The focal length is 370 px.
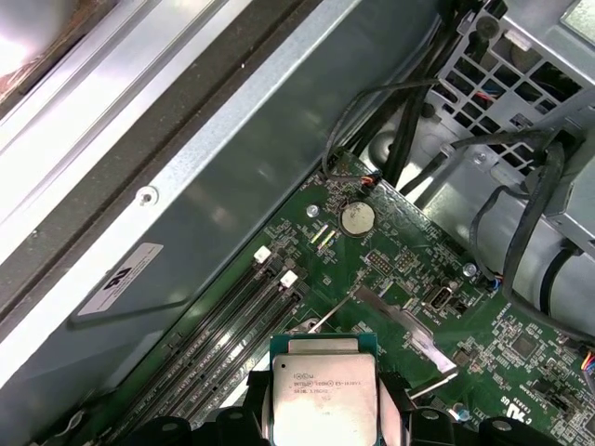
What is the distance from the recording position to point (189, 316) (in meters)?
0.224

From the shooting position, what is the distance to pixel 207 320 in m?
0.223

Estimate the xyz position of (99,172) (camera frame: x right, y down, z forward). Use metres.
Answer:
(-0.043, -0.012, 0.079)

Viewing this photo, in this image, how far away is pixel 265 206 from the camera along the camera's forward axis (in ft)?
0.679

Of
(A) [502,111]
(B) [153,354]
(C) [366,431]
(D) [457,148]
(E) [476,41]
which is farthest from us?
(D) [457,148]

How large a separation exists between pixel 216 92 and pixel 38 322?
6.3cm

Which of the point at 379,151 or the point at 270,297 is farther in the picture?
the point at 379,151

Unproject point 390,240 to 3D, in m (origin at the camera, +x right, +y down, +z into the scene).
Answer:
(0.058, 0.007, 0.225)

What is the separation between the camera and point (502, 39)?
164 mm

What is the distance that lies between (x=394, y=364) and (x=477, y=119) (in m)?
0.155

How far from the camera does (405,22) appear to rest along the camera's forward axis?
0.167m

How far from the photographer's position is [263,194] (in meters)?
0.180

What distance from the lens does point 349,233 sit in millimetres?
225

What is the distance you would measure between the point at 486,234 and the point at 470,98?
8.6 cm

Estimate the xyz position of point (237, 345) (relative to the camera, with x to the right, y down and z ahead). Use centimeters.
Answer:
(-3.5, 7.0, 22.1)

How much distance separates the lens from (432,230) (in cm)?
22.4

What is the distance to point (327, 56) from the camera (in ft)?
0.367

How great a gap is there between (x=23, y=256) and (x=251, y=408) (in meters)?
0.079

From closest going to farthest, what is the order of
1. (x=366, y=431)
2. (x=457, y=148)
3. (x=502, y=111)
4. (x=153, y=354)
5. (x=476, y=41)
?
1. (x=366, y=431)
2. (x=476, y=41)
3. (x=502, y=111)
4. (x=153, y=354)
5. (x=457, y=148)

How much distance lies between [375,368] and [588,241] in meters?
0.099

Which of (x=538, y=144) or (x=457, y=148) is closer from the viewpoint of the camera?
(x=538, y=144)

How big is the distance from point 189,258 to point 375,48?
0.389ft

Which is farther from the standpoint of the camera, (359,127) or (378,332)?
(359,127)
